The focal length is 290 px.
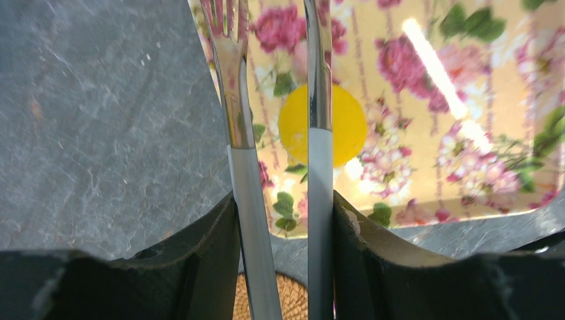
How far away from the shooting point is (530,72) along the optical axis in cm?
17.7

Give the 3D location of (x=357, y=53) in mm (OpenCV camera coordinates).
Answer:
(50, -71, 193)

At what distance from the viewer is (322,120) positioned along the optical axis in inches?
4.48

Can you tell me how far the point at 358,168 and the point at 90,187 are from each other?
0.856 feet

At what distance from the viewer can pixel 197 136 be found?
24.7cm

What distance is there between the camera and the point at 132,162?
0.889 ft

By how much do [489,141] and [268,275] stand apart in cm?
17.7

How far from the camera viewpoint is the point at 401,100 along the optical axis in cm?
19.7

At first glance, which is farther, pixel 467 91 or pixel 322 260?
pixel 467 91

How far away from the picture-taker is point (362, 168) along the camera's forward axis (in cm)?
22.1

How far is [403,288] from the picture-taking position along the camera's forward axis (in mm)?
48

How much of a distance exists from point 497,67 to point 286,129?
139mm

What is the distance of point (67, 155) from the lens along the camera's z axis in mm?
285

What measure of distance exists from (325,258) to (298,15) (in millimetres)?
157

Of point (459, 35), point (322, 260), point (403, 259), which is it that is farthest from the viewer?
point (459, 35)

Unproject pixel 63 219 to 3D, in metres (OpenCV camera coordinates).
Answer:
(-0.237, 0.064, 0.317)

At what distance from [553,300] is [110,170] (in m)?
0.315

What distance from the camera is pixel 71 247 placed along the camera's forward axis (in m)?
0.329

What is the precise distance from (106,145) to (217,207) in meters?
0.206

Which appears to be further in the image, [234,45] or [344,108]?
[344,108]

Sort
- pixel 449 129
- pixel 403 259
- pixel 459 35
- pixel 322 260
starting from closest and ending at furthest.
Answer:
pixel 403 259 < pixel 322 260 < pixel 459 35 < pixel 449 129

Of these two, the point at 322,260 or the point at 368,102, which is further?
the point at 368,102

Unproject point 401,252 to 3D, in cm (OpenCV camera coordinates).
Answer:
(3.1, 2.4, 7.4)
